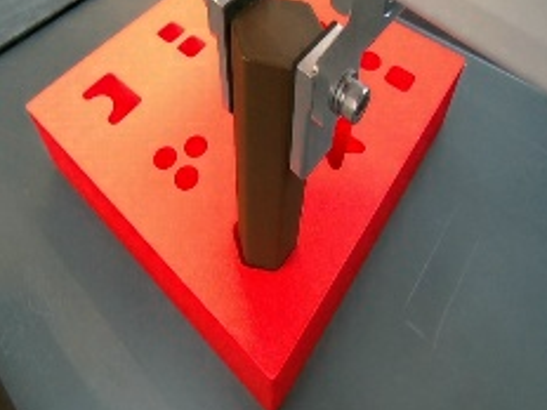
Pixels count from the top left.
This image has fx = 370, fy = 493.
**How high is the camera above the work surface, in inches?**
~8.6 in.

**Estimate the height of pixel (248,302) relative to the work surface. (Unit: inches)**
~2.0 in.

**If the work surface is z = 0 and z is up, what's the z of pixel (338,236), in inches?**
~1.9 in.

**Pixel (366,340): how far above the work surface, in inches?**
~0.0 in.

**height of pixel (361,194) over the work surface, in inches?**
~1.9 in.

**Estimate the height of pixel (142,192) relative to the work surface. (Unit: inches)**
~2.0 in.

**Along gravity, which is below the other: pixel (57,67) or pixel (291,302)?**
Pixel (57,67).

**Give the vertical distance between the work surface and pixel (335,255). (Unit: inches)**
~1.9 in.

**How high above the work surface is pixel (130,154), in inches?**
~1.9 in.

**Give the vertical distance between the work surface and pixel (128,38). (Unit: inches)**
~1.9 in.

